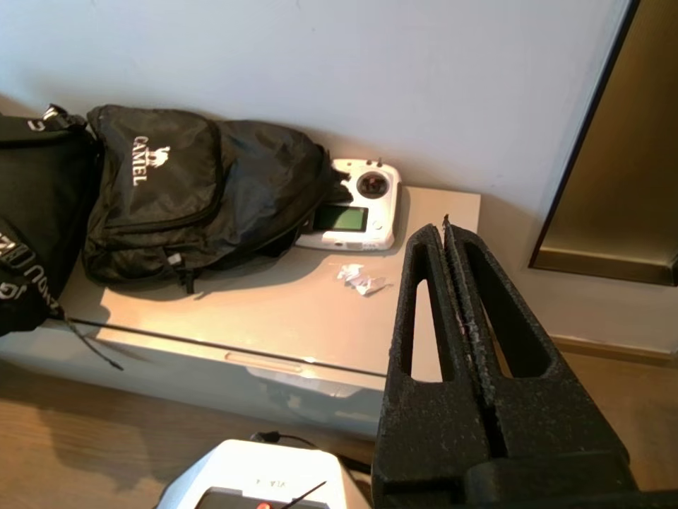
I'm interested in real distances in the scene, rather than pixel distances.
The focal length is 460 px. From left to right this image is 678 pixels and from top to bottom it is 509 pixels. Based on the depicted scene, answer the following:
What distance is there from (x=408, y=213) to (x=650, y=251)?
20.50 inches

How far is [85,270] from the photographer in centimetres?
76.9

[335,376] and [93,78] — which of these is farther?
[93,78]

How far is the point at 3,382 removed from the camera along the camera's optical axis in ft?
5.151

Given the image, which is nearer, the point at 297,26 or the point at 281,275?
the point at 297,26

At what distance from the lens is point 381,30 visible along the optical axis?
1.868ft

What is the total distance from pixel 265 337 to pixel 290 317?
0.047 m

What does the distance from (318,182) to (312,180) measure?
0.45 inches

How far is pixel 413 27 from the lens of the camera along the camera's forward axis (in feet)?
1.816

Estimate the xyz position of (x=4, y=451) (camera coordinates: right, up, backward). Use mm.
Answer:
(-996, -590, -1458)

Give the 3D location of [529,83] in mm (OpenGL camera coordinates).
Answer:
(251, 224, -577)

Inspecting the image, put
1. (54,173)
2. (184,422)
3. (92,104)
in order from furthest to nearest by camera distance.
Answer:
(184,422)
(92,104)
(54,173)

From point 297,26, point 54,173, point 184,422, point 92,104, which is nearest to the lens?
point 297,26

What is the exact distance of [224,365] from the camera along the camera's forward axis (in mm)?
700

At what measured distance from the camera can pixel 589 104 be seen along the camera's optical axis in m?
0.579

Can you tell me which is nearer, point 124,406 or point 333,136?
point 333,136

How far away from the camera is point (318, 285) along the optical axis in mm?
721

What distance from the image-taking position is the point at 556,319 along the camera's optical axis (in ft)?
3.975

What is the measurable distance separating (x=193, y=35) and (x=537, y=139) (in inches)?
20.33

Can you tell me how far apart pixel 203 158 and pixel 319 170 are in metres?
0.188

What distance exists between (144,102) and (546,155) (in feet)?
2.216

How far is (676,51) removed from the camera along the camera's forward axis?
1.618 feet

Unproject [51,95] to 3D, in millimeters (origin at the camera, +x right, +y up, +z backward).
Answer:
(-511, 284, -865)
